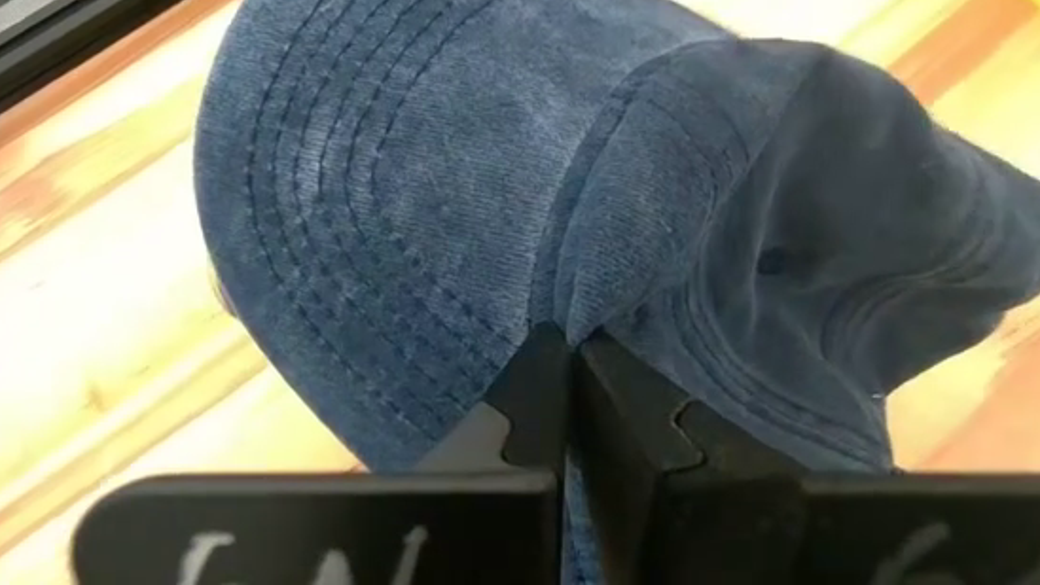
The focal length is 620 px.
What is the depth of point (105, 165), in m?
0.291
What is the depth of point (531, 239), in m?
0.105
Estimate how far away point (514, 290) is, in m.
0.105
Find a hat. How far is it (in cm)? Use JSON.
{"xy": [506, 152], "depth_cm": 11.0}
